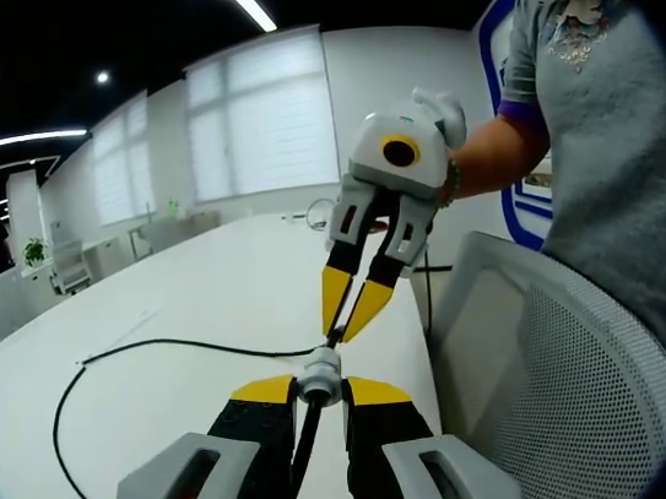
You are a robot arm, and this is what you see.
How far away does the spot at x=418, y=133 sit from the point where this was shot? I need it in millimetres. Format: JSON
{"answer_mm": 159}
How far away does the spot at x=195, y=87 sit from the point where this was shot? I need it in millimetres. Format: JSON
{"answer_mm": 2279}
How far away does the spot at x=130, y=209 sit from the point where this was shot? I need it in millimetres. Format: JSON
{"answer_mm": 2820}
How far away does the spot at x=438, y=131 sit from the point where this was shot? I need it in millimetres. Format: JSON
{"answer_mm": 159}
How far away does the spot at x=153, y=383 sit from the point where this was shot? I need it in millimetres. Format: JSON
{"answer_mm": 282}
